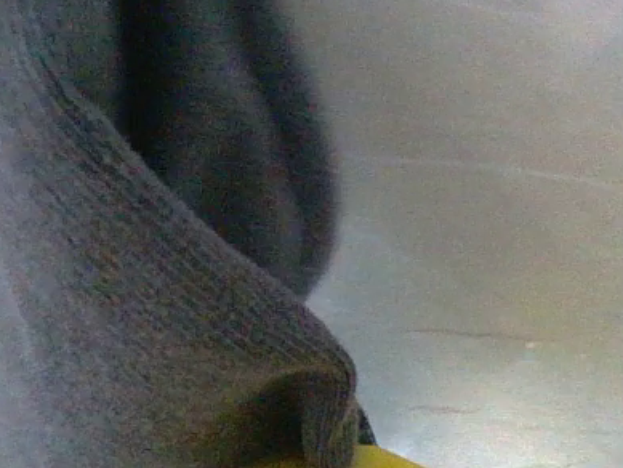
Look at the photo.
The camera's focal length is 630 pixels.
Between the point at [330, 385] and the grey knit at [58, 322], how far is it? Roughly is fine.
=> 36 millimeters
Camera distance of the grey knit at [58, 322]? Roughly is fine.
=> 82 millimeters
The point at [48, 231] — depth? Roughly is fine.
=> 76 millimeters
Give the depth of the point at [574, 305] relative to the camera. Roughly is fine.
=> 82 millimeters
